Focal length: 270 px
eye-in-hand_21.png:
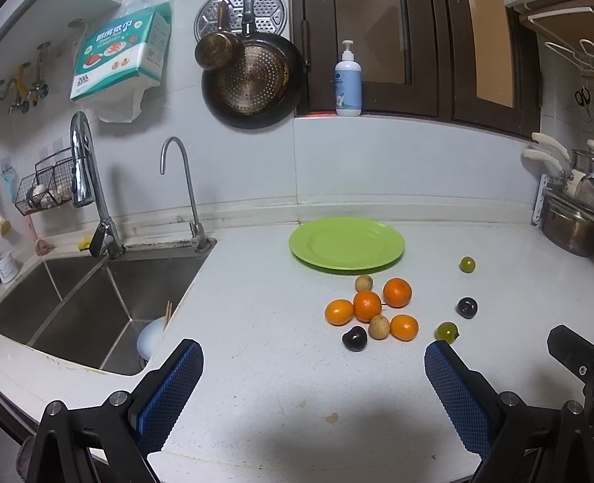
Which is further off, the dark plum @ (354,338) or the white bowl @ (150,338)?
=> the white bowl
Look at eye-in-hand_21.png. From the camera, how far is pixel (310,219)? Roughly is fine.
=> approximately 64 cm
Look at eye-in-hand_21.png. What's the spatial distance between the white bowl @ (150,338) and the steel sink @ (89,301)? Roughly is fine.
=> approximately 21 cm
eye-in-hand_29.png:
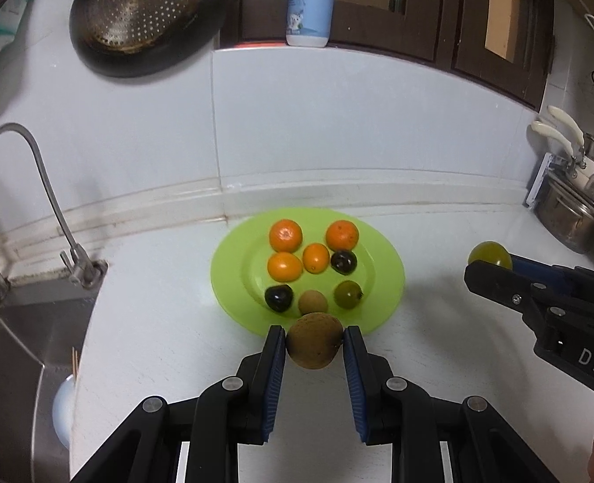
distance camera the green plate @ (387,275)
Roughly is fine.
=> approximately 29 cm
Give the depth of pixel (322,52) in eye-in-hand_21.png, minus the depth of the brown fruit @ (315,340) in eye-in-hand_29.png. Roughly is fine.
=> 43 cm
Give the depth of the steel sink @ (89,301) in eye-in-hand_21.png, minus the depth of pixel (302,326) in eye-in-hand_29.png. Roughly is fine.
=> 40 cm
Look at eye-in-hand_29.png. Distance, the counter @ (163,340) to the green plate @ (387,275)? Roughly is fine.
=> approximately 25 cm
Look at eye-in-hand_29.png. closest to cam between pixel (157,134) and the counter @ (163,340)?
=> the counter @ (163,340)
